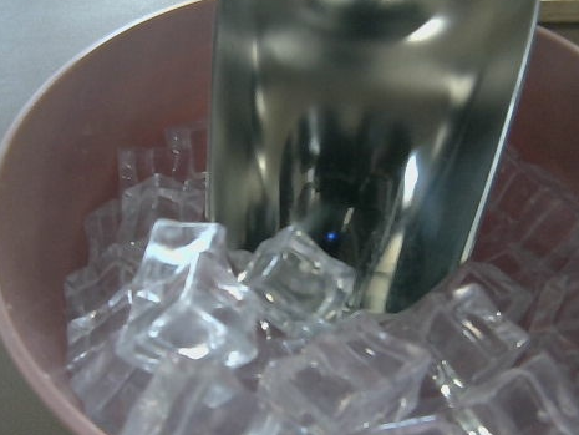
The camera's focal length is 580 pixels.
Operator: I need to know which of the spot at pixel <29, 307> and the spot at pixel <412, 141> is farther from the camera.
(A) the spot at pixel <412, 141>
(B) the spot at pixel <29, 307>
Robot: A
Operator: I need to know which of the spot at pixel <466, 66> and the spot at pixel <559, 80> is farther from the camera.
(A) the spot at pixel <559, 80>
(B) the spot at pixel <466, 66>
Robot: A
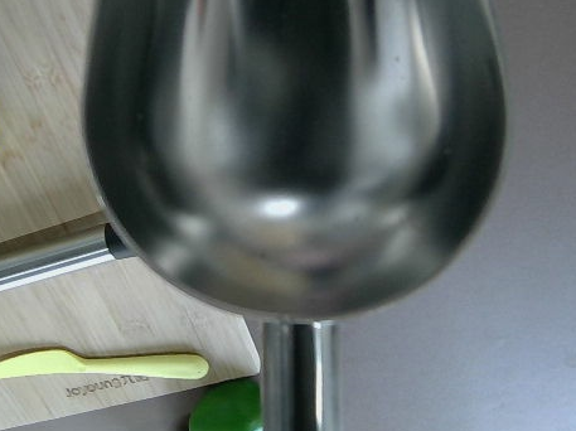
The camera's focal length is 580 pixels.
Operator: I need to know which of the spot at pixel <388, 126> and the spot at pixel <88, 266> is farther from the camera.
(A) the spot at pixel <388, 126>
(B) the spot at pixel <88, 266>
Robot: B
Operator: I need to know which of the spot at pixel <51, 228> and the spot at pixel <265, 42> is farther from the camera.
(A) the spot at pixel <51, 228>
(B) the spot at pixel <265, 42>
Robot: A
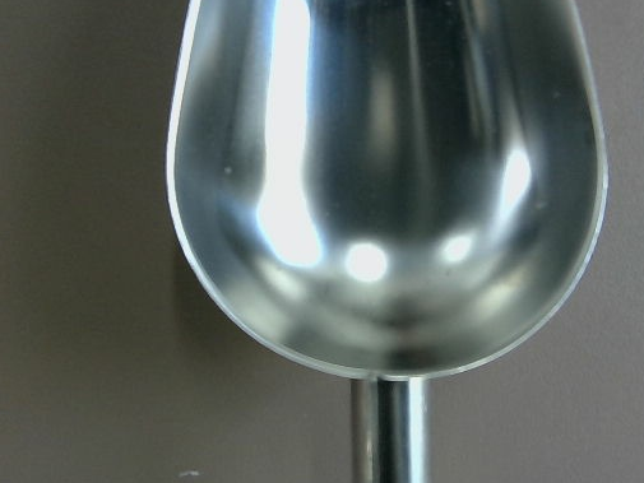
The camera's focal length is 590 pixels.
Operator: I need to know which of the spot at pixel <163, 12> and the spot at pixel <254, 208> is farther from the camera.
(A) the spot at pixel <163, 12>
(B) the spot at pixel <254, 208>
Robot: A
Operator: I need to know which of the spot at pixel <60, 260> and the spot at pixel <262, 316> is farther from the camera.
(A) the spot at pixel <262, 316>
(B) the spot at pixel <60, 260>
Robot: B
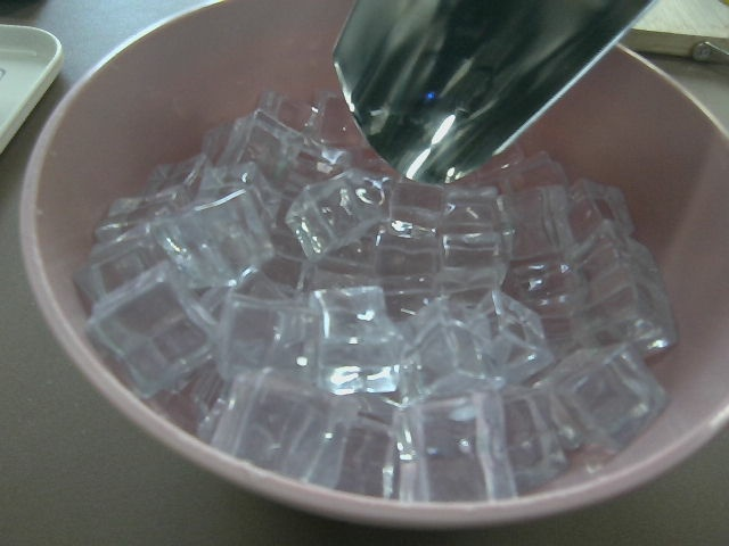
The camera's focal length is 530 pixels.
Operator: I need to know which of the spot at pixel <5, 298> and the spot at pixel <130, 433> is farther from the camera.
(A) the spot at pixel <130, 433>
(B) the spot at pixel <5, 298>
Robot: B
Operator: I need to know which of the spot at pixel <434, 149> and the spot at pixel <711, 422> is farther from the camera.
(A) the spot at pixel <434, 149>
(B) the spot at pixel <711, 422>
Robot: A
